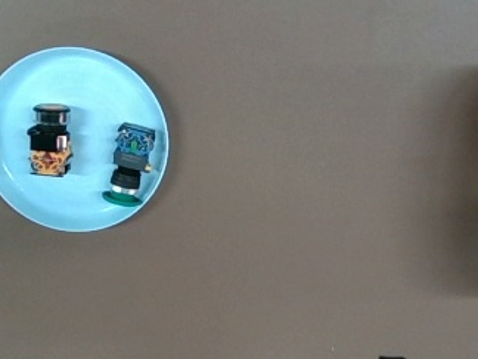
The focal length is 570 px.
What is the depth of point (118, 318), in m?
0.62
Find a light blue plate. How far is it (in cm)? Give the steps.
Location: (106, 96)
Opposite edges: (73, 48), (73, 231)
Apparent size = 231 - 48 = 183 px
Physical size ~ 18.4 cm
Depth = focal length * physical size / apparent size = 570 * 18.4 / 183 = 57.3 cm
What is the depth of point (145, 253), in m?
0.61
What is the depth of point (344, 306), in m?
0.63
